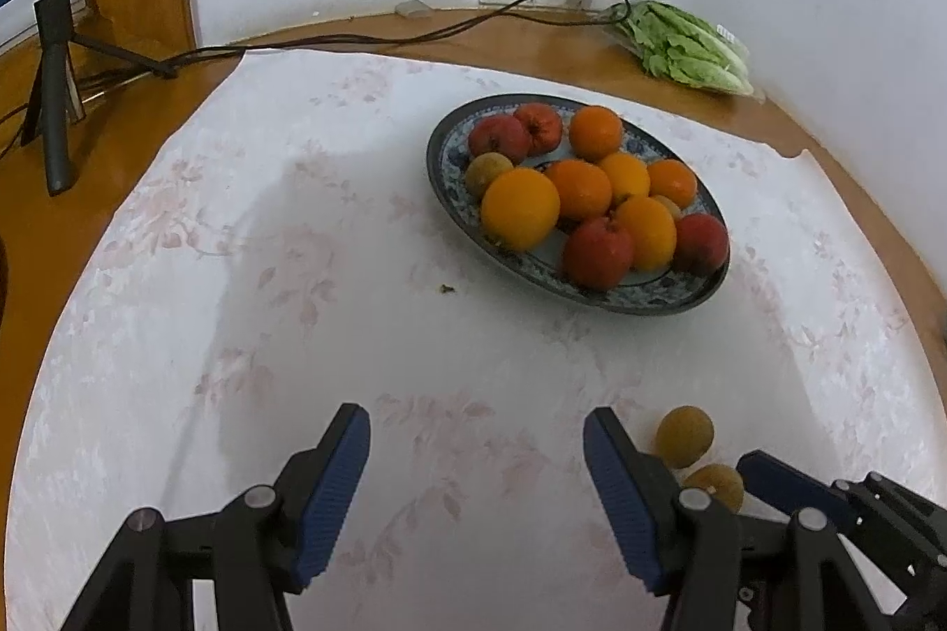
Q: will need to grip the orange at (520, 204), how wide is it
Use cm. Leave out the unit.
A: 3.2
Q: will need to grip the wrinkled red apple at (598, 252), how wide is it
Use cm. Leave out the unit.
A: 2.9
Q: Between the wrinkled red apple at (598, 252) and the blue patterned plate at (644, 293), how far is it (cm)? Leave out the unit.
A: 3.9
